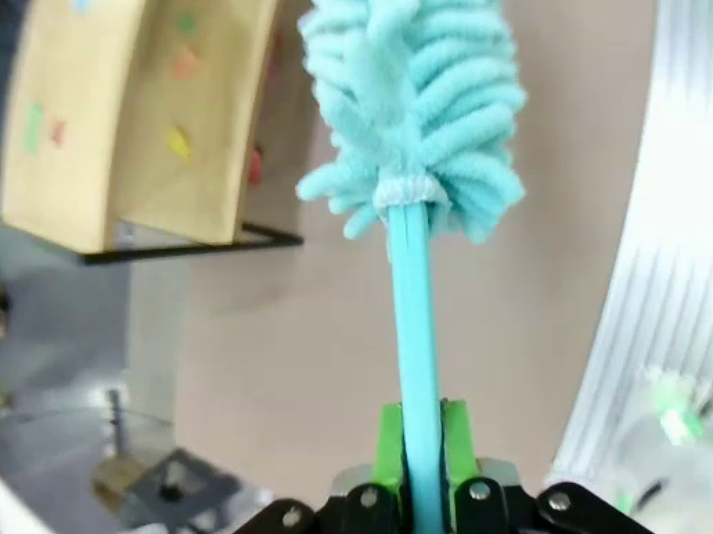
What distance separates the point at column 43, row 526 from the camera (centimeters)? 115.8 cm
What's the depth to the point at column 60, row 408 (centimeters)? 244.2 cm
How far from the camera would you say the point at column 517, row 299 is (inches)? 22.7 in
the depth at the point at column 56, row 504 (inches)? 103.7 in
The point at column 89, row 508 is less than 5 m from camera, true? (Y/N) Y
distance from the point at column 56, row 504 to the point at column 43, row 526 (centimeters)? 196.9 cm
